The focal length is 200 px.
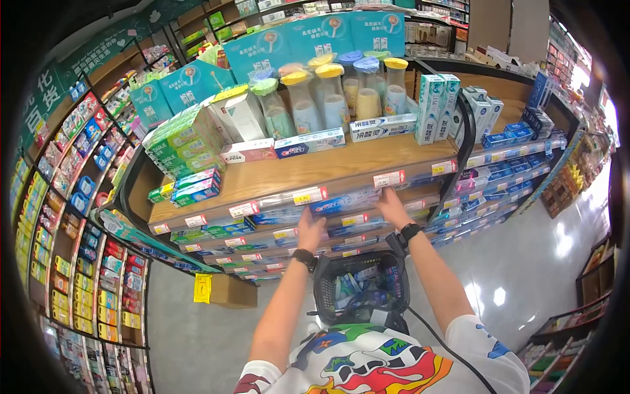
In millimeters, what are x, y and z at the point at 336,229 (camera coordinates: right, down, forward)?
(69, 122, 804)

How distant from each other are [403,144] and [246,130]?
1.625 ft

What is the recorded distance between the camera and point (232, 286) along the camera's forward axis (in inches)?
50.64

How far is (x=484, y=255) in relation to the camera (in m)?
1.17

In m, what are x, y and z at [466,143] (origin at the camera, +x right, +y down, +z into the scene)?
(0.427, -0.161, 0.453)

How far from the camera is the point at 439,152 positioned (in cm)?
53.9

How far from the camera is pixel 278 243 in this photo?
0.88 m

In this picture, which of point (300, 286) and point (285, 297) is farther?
point (300, 286)

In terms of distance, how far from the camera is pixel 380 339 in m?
0.34

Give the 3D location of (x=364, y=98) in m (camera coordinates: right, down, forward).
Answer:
(0.138, -0.307, 0.556)

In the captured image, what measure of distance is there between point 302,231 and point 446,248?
139.1cm

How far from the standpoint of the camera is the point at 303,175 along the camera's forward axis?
0.58 metres

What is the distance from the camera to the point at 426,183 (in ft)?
2.32

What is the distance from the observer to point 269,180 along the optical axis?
1.935 ft

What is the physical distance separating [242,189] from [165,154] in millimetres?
313

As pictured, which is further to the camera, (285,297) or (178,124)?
(178,124)

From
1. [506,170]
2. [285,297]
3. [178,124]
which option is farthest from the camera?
[506,170]

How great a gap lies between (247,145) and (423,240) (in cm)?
59.0

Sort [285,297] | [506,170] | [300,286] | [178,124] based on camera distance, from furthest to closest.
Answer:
[506,170]
[178,124]
[300,286]
[285,297]

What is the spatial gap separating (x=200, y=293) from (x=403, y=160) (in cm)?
145.0

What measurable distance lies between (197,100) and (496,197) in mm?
1648

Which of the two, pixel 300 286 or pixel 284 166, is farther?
pixel 284 166

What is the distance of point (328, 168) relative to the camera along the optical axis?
22.69 inches
